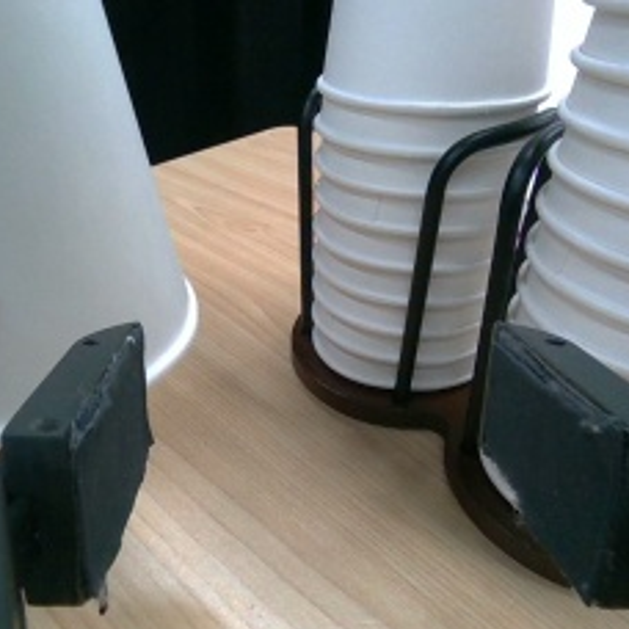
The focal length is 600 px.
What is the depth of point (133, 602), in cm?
20.2
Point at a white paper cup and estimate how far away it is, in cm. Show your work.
Position in the image: (417, 51)
Endpoints: (326, 52), (547, 52)
Apparent size = 547 - 326 = 221 px
True size ≈ 7.5 cm
Depth = focal length * true size / apparent size = 600 * 7.5 / 221 = 20.4 cm
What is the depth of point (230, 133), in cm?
143.7
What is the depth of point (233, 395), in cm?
28.6
